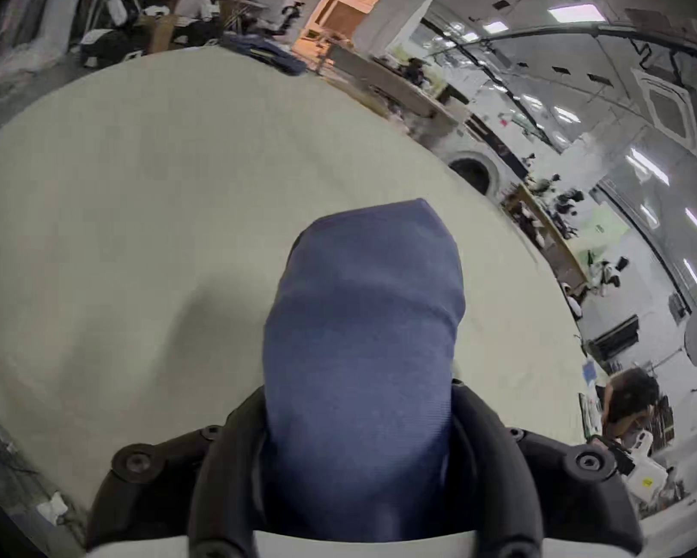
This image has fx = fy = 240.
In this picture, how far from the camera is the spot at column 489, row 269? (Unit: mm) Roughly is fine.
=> about 497 mm
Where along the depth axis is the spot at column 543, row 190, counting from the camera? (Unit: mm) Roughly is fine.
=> about 3997 mm
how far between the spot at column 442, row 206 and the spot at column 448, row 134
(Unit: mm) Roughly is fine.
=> about 968 mm
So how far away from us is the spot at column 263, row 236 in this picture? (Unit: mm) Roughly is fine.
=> about 222 mm
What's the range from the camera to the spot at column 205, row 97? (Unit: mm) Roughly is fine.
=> about 283 mm
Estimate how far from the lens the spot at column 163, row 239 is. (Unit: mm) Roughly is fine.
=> about 163 mm
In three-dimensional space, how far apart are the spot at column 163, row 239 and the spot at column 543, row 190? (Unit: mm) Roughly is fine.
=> about 6166 mm
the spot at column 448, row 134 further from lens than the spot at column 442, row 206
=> yes
